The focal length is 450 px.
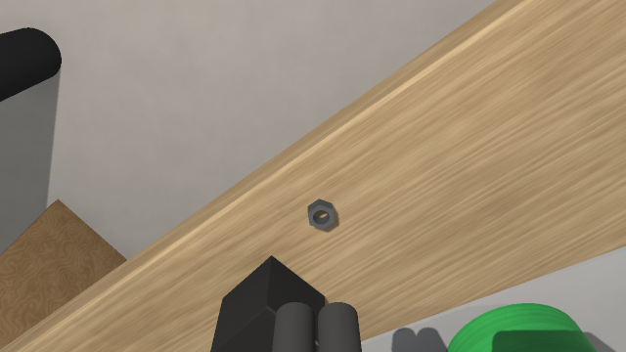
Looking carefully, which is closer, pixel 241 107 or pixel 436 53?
pixel 436 53

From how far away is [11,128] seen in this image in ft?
2.799

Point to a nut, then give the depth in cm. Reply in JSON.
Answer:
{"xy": [323, 220], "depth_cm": 23.5}

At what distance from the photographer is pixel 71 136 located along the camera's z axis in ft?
2.831

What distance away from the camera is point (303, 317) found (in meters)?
0.114

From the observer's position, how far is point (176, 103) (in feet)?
2.755

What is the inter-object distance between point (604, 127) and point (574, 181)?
30mm

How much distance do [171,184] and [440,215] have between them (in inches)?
29.88

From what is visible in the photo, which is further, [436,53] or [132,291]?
[132,291]

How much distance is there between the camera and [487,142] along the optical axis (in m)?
0.222

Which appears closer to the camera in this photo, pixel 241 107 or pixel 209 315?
pixel 209 315

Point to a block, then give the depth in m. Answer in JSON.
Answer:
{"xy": [259, 308], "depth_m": 0.214}

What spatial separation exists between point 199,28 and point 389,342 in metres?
0.667

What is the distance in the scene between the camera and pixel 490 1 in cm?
77.6

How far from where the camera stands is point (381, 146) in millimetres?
221

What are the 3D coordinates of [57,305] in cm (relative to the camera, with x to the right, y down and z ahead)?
(-44.0, 22.3, 78.0)

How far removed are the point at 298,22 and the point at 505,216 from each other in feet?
2.056

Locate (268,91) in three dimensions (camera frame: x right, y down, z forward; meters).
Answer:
(-0.082, -0.156, 0.834)

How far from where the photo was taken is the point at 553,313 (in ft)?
0.849
